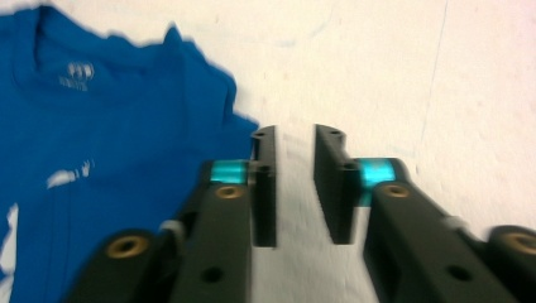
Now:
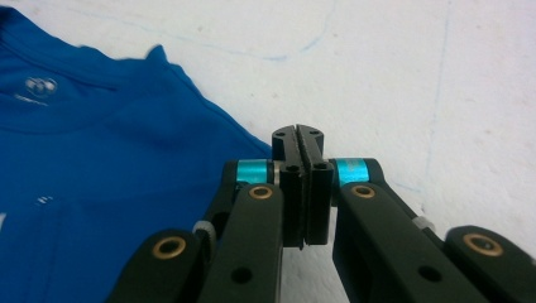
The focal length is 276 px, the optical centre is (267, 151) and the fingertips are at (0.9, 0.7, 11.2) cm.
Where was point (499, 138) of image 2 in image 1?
[490, 109]
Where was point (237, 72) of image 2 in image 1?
[251, 57]
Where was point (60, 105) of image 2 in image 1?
[95, 90]
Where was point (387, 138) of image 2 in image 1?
[386, 110]
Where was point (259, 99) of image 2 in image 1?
[271, 79]
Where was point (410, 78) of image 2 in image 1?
[409, 58]
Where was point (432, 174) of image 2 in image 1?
[427, 140]
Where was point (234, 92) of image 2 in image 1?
[249, 74]
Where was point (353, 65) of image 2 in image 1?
[356, 47]
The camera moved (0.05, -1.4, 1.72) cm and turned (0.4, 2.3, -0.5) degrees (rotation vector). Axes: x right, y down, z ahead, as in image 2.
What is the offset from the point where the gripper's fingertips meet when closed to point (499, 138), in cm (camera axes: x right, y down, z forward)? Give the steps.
In image 1: (490, 109)
Lens distortion: small
Without the rotation = (490, 109) rotated by (-0.4, -2.3, 0.5) degrees = (472, 114)
Parallax in x = 472 - 499 = -27 px
Pixels from centre = 472 - 267 = 205 px
Depth = (focal length × move right - pixels from centre × move ahead) / parallax = (276 × 0.05 - 205 × 1.72) / (-27) = (13.8 - 352.6) / (-27) = -338.8 / (-27) = 12.5 cm
Right of the camera = (x - centre x) × depth / focal length = (499 - 267) × 12.5 / 276 = 10.5 cm
Down from the camera = (y - centre y) × depth / focal length = (138 - 151) × 12.5 / 276 = -0.6 cm
From the fingertips = (right, down, depth) - fingertips = (10.5, -0.6, 12.5) - (0.9, 0.7, 11.2) = (9.6, -1.3, 1.3) cm
Between the fingers? no
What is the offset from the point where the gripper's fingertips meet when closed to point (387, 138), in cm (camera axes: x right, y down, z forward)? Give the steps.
In image 1: (386, 110)
Lens distortion: small
Without the rotation = (386, 110) rotated by (-0.4, -2.3, 0.5) degrees = (373, 114)
Parallax in y = 114 - 138 = -24 px
Pixels from centre = 114 - 151 = -37 px
Depth = (focal length × move down - pixels from centre × move ahead) / parallax = (276 × (-1.4) - (-37) × 1.72) / (-24) = (-386.4 - (-63.64)) / (-24) = -322.76 / (-24) = 13.4 cm
Right of the camera = (x - centre x) × depth / focal length = (387 - 267) × 13.4 / 276 = 5.8 cm
Down from the camera = (y - centre y) × depth / focal length = (138 - 151) × 13.4 / 276 = -0.6 cm
From the fingertips = (right, down, depth) - fingertips = (5.8, -0.6, 13.4) - (0.9, 0.7, 11.2) = (4.9, -1.3, 2.2) cm
Between the fingers? no
